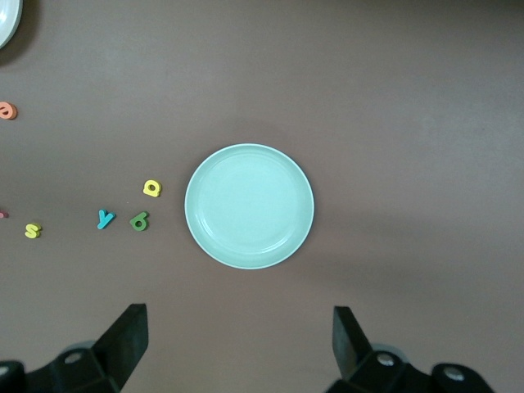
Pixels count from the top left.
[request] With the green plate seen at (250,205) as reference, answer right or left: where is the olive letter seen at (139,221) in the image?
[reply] left
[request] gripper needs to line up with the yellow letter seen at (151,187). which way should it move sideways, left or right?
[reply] left
